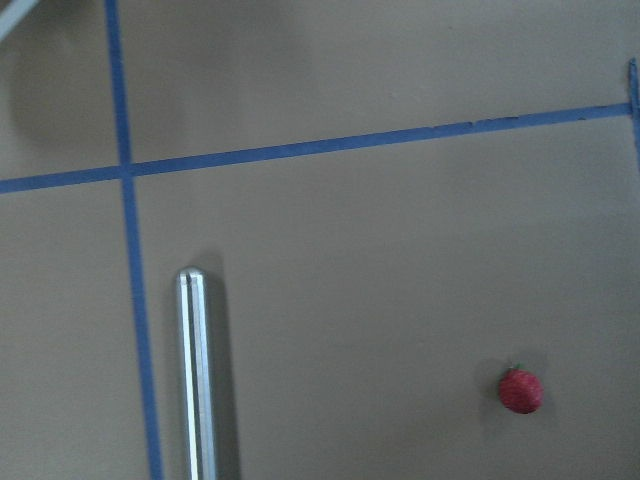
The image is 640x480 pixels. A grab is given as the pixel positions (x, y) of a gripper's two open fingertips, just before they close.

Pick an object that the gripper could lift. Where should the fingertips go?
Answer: [[495, 418], [529, 357]]

